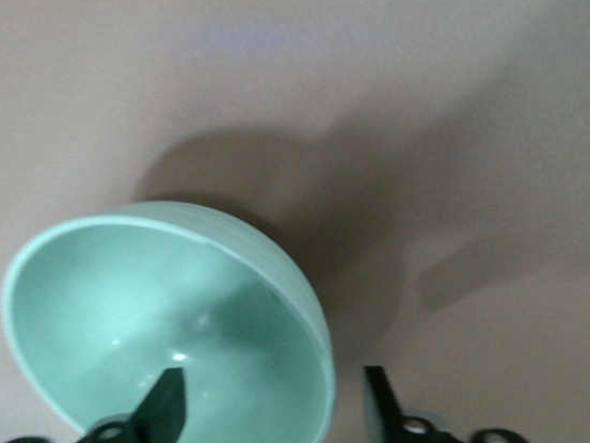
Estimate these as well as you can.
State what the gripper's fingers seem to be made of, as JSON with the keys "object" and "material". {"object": "gripper fingers", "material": "plastic"}
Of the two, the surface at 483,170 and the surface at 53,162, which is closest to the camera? surface at 483,170
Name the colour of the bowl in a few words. Pale mint green
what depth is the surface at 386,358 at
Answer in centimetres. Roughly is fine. 20
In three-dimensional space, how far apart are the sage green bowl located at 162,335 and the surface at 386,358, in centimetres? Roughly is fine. 11
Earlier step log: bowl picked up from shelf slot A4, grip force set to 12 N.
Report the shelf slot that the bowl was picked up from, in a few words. Slot A4
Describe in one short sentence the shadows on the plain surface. Soft, overlapping shadows spread up and to the right across the surface.
